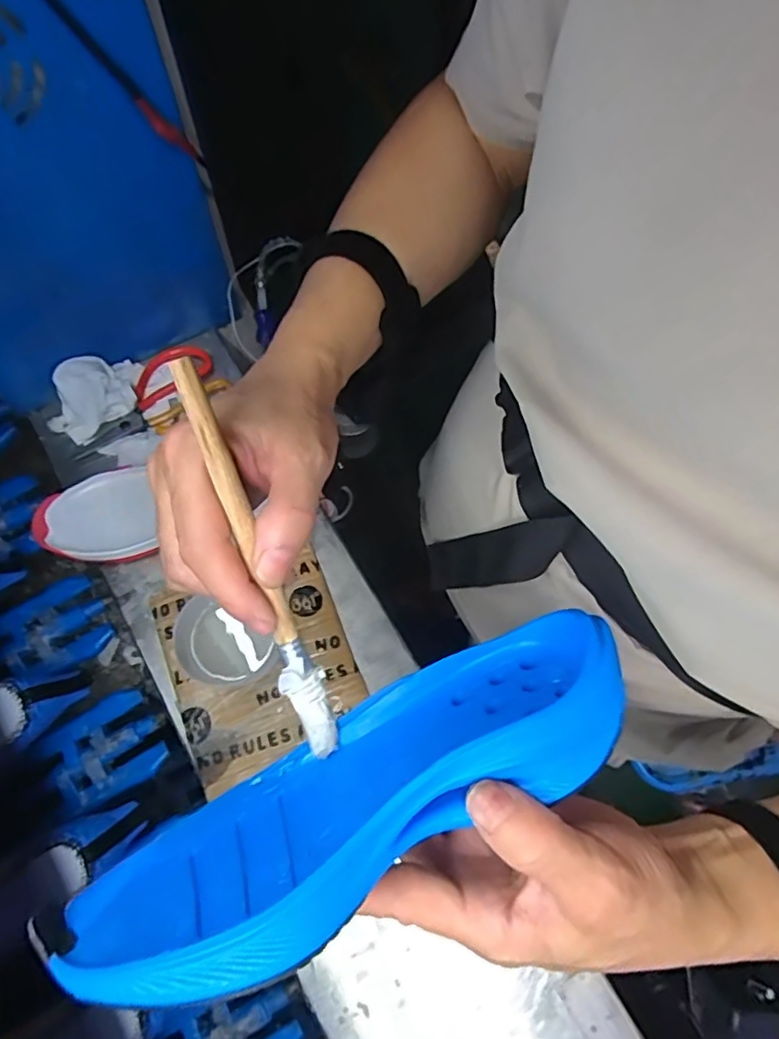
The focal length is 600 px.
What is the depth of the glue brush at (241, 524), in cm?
25.5
